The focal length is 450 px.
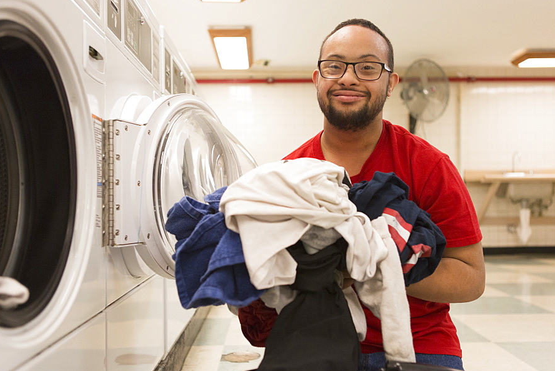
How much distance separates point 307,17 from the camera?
4158 mm

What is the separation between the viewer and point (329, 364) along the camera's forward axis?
27.9 inches

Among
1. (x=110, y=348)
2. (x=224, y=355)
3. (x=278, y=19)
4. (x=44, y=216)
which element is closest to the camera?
(x=44, y=216)

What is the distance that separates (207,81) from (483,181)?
3.72 m

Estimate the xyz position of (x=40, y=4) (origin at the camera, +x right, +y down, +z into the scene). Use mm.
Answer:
(-393, -301, 763)

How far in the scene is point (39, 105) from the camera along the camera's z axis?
87 centimetres

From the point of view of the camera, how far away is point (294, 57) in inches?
213

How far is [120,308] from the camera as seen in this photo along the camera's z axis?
3.87ft

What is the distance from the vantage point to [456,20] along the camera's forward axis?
4.20 m

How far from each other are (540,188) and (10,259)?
6067 millimetres

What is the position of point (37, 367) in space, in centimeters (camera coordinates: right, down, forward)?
(-38, 29, 72)

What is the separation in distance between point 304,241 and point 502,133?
6047mm

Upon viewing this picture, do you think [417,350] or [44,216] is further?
[417,350]

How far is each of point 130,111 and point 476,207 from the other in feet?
18.3

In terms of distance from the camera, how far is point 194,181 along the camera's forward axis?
1427 millimetres

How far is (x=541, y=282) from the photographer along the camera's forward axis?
410 cm

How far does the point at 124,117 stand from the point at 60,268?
47 cm

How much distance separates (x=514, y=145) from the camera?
5973mm

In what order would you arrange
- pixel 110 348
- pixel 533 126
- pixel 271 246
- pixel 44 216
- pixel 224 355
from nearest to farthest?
1. pixel 271 246
2. pixel 44 216
3. pixel 110 348
4. pixel 224 355
5. pixel 533 126

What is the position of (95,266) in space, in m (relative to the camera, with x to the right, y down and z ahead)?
(-0.39, 0.18, 0.98)

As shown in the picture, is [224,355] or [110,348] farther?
[224,355]

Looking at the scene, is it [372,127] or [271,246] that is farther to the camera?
[372,127]

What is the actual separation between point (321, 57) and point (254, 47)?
3951mm
